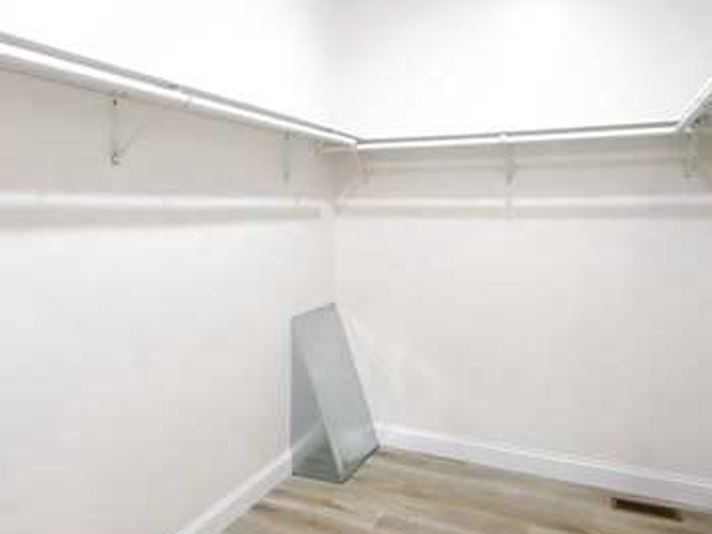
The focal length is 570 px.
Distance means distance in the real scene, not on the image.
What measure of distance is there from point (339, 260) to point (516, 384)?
120 cm

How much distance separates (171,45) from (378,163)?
5.04ft

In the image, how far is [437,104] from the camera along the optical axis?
316 cm

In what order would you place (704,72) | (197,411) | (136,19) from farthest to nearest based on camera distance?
(704,72) > (197,411) > (136,19)

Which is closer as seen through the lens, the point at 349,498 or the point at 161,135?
the point at 161,135

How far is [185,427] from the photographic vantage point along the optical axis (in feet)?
7.37

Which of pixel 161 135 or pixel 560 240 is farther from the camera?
pixel 560 240

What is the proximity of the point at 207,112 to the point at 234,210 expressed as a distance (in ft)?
1.99

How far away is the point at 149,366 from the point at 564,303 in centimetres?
208

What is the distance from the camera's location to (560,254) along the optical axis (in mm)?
3022

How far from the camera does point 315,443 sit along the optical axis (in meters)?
3.05

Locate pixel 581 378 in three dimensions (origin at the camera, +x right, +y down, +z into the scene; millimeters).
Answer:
(1130, 564, 3042)

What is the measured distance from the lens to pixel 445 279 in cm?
324

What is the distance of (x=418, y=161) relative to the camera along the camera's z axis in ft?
10.6

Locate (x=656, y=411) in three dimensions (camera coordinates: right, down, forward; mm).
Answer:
(1443, 696, 2942)

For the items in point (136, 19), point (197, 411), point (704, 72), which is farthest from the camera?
point (704, 72)

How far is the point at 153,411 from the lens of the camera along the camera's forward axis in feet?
6.76

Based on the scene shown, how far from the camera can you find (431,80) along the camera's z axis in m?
3.16

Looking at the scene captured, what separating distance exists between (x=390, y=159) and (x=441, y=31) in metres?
0.73

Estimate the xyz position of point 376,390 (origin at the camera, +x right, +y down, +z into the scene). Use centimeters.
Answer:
(10, 74, 347)

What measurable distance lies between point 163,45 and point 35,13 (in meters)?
0.53

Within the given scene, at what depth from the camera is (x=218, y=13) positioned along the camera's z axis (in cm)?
228

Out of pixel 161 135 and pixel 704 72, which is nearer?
pixel 161 135
